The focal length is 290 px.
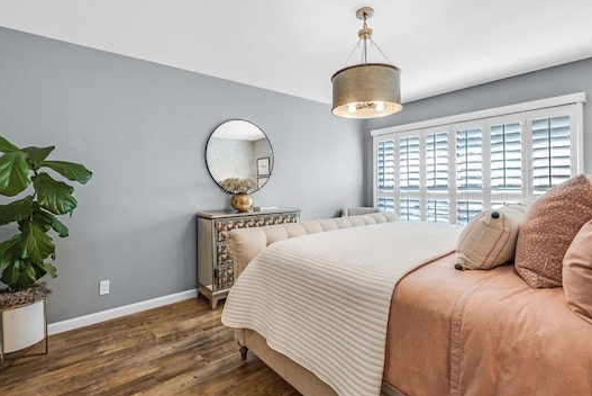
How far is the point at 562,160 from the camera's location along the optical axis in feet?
9.90

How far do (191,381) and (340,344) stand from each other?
1.11 meters

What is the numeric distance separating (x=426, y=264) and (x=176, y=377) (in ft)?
5.43

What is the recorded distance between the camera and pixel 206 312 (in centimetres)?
290

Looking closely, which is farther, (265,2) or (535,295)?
(265,2)

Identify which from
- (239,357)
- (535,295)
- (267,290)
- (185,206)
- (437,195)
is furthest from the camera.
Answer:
(437,195)

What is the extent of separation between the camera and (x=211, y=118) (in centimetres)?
333

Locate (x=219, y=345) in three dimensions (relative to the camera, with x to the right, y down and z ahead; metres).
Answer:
(-0.57, 1.10, 2.27)

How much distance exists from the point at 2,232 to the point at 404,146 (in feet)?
14.8

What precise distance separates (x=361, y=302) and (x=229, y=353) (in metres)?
1.34

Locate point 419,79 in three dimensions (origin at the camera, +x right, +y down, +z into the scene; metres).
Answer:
(1.50, -1.44, 3.46)

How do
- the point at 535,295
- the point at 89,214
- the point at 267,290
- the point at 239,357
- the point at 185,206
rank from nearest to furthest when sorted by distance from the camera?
the point at 535,295 → the point at 267,290 → the point at 239,357 → the point at 89,214 → the point at 185,206

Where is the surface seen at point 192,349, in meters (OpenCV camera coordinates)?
(-0.75, 1.10, 2.24)

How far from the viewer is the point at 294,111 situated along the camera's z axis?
160 inches

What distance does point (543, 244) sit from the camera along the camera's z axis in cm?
112

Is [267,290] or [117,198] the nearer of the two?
[267,290]

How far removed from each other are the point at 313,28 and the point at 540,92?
2.70 metres

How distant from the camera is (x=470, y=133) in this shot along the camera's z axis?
145 inches

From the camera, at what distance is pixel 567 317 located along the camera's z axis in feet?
2.89

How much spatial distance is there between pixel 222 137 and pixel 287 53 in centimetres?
121

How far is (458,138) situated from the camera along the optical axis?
378 centimetres

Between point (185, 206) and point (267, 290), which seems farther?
point (185, 206)

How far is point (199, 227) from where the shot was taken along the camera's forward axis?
3233 millimetres
